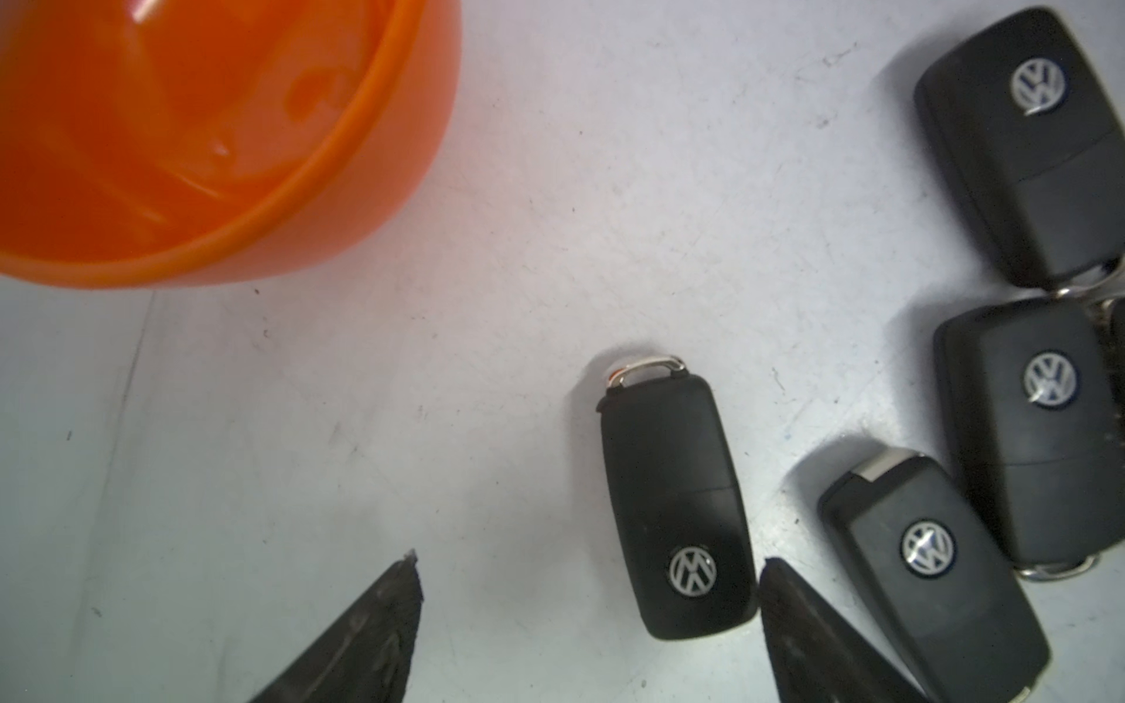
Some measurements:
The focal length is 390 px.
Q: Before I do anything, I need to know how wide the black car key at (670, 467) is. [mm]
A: 32 mm, roughly.
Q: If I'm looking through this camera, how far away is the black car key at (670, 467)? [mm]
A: 100 mm.
